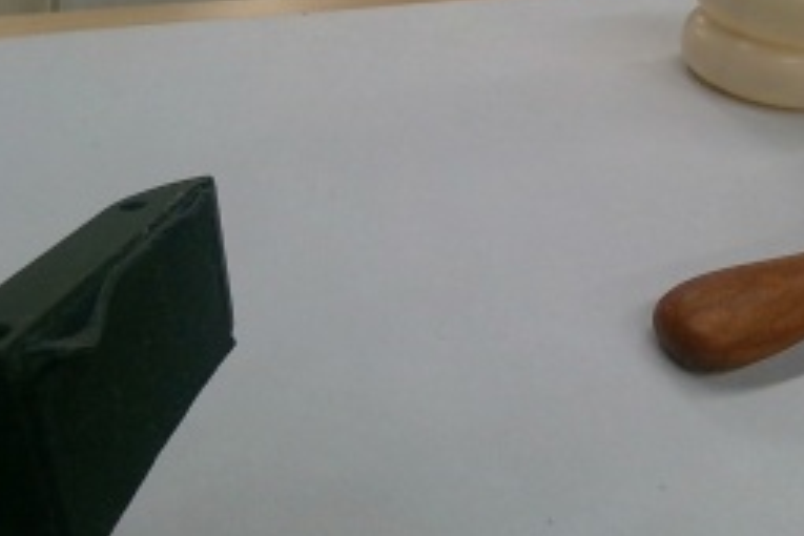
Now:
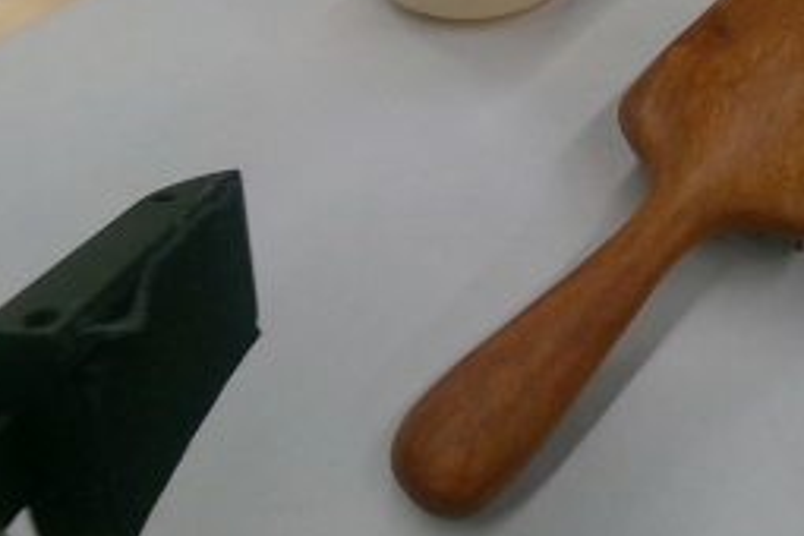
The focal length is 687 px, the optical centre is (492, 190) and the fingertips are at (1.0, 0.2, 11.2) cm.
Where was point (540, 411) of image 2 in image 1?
[796, 313]
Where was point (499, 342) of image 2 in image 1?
[768, 263]
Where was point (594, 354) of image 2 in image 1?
out of view
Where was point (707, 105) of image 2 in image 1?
out of view
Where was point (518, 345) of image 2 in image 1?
[786, 267]
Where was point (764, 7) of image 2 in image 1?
out of view
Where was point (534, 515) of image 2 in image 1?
[762, 398]
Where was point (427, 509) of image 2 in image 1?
[674, 361]
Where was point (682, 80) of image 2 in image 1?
out of view
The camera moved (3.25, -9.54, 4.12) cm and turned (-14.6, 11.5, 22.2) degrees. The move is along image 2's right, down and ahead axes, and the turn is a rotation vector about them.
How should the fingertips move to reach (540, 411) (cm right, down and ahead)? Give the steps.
In image 1: (796, 313)
Lens distortion: small
Corrected for the turn = (796, 313) rotated by (14.6, -11.5, -22.2) degrees = (636, 47)
Disparity in y = 47 − 411 = -364 px
Pixels from centre = 47 − 190 = -143 px
Depth = (focal length × move down − pixels from centre × move ahead) / disparity = (687 × (-9.54) − (-143) × 4.12) / (-364) = (-6553.98 − (-589.16)) / (-364) = -5964.82 / (-364) = 16.4 cm
Right of the camera = (x − centre x) × depth / focal length = (540 − 492) × 16.4 / 687 = 1.1 cm
Down from the camera = (y − centre y) × depth / focal length = (411 − 190) × 16.4 / 687 = 5.3 cm
From the fingertips = (right, down, depth) − fingertips = (1.1, 5.3, 16.4) − (1.0, 0.2, 11.2) = (0.1, 5.1, 5.2) cm
Is that point where the fingertips would close? no
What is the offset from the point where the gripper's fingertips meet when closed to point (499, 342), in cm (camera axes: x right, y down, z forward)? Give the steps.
In image 1: (768, 263)
Lens distortion: small
Corrected for the turn = (768, 263) rotated by (14.6, -11.5, -22.2) degrees = (598, 11)
Disparity in y = 11 − 342 = -331 px
Pixels from centre = 11 − 190 = -179 px
Depth = (focal length × move down − pixels from centre × move ahead) / disparity = (687 × (-9.54) − (-179) × 4.12) / (-331) = (-6553.98 − (-737.48)) / (-331) = -5816.5 / (-331) = 17.6 cm
Right of the camera = (x − centre x) × depth / focal length = (499 − 492) × 17.6 / 687 = 0.2 cm
Down from the camera = (y − centre y) × depth / focal length = (342 − 190) × 17.6 / 687 = 3.9 cm
From the fingertips = (right, down, depth) − fingertips = (0.2, 3.9, 17.6) − (1.0, 0.2, 11.2) = (-0.8, 3.7, 6.4) cm
Is that point where the fingertips would close? no
